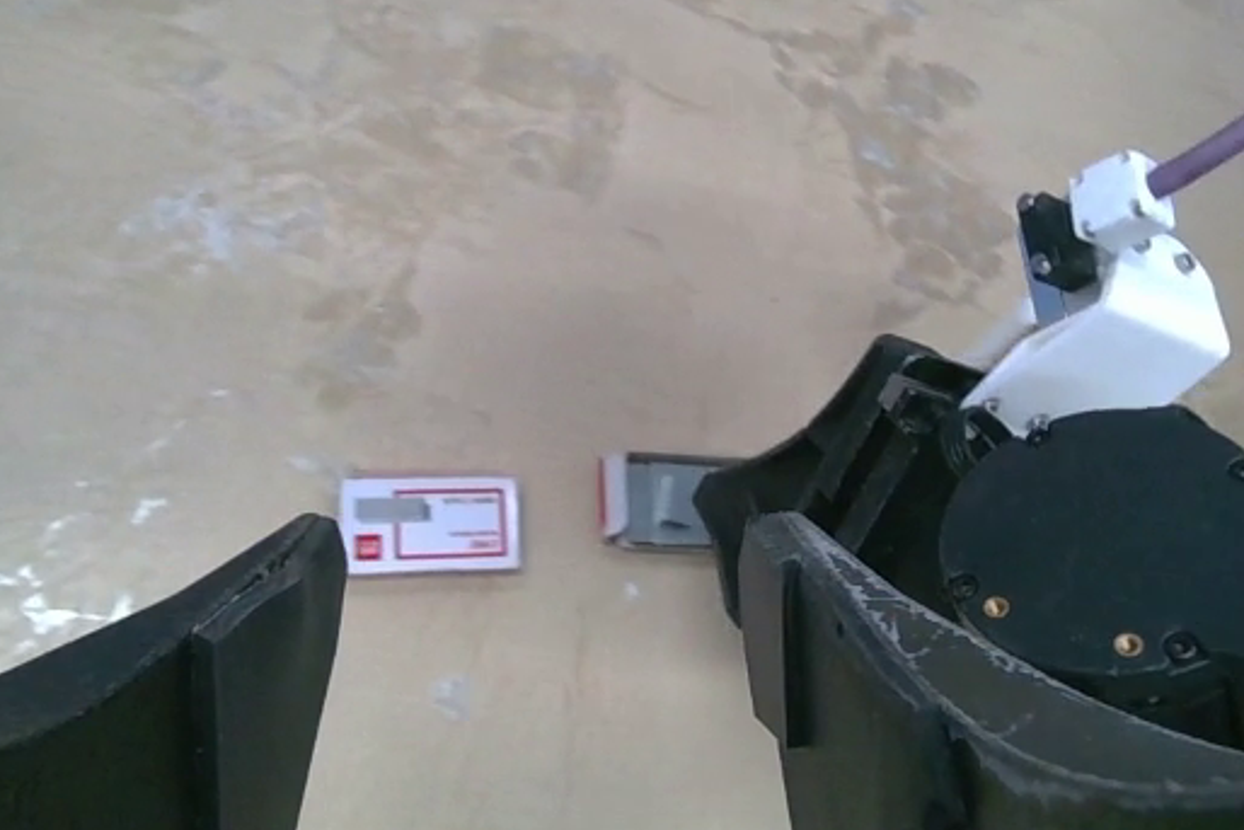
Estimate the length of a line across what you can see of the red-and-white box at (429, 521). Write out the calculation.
Physical span: about 3.6 cm
Edge pixels: (429, 477), (429, 572)
Span in pixels = 572 - 477 = 95 px
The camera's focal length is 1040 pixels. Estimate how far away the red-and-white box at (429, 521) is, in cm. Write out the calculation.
Distance from the camera = focal length * physical span / span in pixels = 1040 * 3.6 / 95 = 39.4 cm
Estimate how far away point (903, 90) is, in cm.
56.4
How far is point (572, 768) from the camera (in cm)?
40.4
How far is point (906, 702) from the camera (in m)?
0.083
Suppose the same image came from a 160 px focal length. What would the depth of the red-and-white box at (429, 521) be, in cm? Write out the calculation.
Distance from the camera = focal length * physical span / span in pixels = 160 * 3.6 / 95 = 6.1 cm
